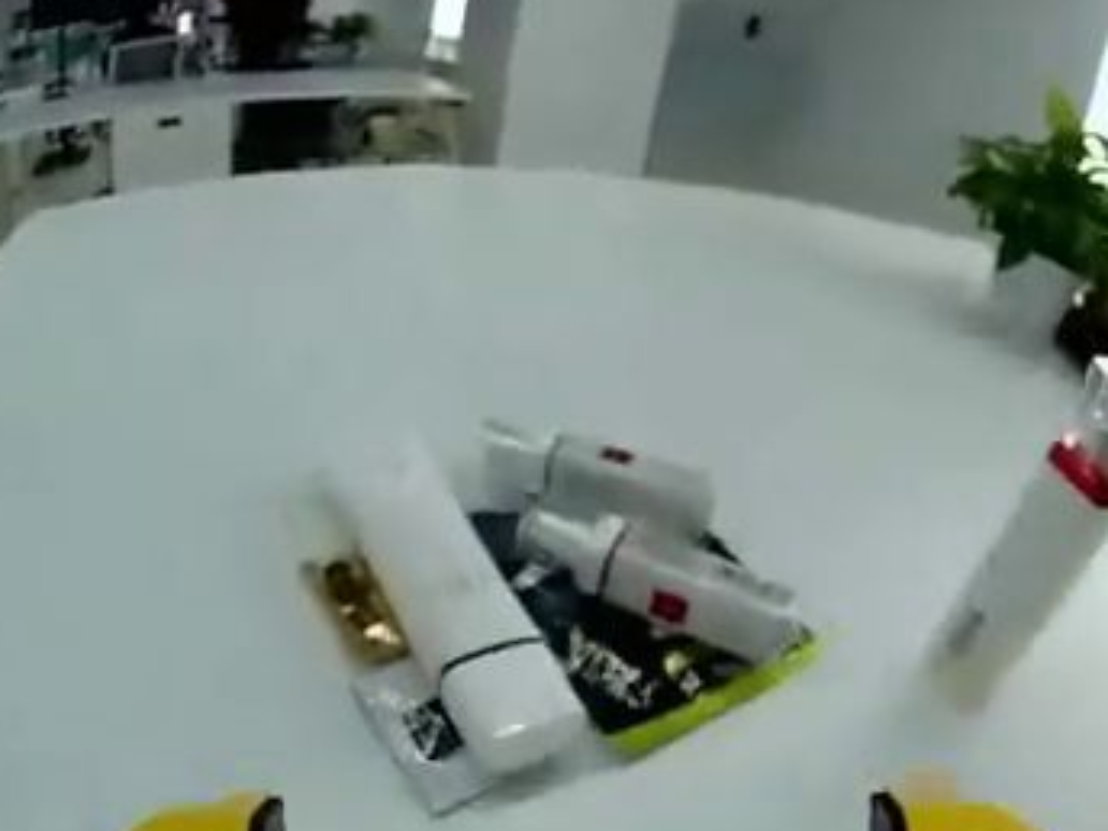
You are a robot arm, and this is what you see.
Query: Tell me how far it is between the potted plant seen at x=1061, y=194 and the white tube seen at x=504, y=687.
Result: around 99.0 cm
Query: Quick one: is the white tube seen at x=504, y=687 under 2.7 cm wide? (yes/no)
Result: no
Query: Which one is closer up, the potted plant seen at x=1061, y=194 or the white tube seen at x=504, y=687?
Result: the white tube
